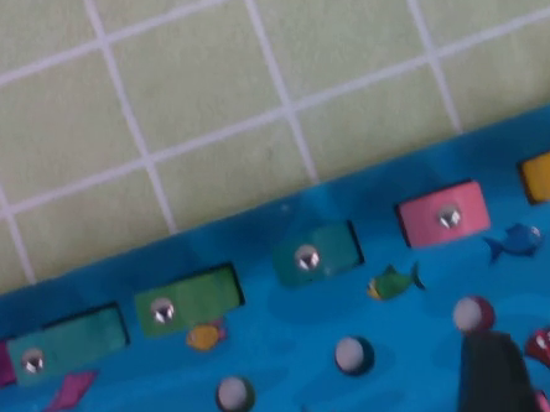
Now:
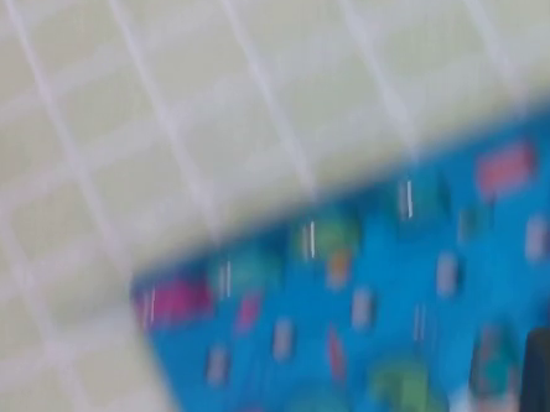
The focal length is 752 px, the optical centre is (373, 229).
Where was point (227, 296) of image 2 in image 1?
[40, 370]
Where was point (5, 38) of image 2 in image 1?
out of view
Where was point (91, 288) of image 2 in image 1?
out of view
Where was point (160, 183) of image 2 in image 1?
out of view
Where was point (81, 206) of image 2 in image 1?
out of view
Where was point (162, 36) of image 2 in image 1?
out of view
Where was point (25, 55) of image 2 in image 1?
out of view
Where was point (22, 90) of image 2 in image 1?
out of view
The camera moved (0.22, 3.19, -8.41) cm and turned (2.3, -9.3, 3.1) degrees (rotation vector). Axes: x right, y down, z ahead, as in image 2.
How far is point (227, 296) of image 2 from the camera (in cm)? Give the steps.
In image 1: (40, 370)
Lens distortion: small
Corrected for the turn = (40, 370) rotated by (-2.3, 9.3, -3.1) degrees = (183, 407)
Disparity in y = 407 - 296 = 111 px
Pixels from centre = 407 - 229 = 178 px
Depth = (focal length * move down - pixels from centre * move ahead) / disparity = (752 * 3.19 - 178 * (-8.41)) / 111 = (2398.88 - (-1496.98)) / 111 = 3895.86 / 111 = 35.1 cm
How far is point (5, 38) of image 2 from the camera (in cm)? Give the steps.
In image 1: out of view, so can't triangulate
Depth ~ 39.4 cm
